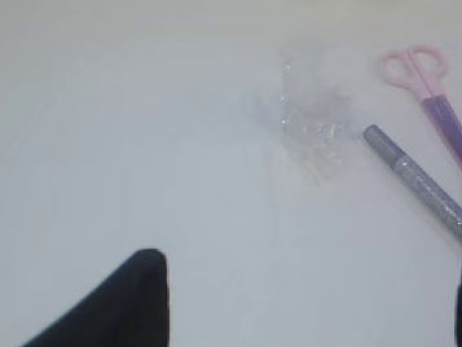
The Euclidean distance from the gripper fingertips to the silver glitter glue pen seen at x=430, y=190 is 0.29 m.
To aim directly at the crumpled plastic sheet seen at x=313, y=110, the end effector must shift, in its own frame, down.
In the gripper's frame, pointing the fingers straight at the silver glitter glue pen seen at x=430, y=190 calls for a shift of 0.08 m to the right and 0.11 m down.
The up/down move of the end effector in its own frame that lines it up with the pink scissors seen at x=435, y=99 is 0.08 m down.
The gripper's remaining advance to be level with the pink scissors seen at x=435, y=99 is 0.34 m.
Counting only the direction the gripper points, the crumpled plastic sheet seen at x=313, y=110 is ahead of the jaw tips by 0.33 m.
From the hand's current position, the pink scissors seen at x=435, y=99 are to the right.
